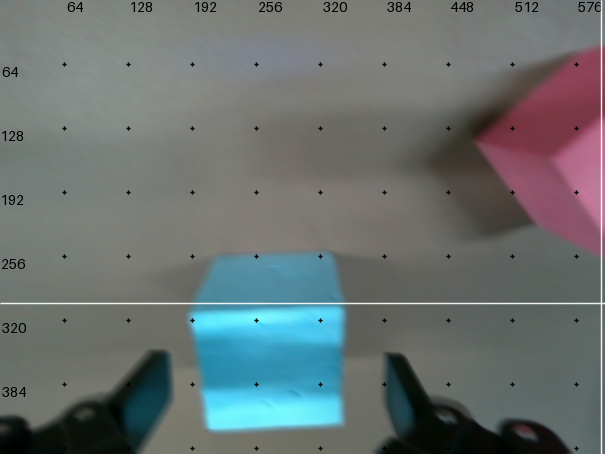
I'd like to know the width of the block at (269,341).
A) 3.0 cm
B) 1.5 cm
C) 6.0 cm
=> C
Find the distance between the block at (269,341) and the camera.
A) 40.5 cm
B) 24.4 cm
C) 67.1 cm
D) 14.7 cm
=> D
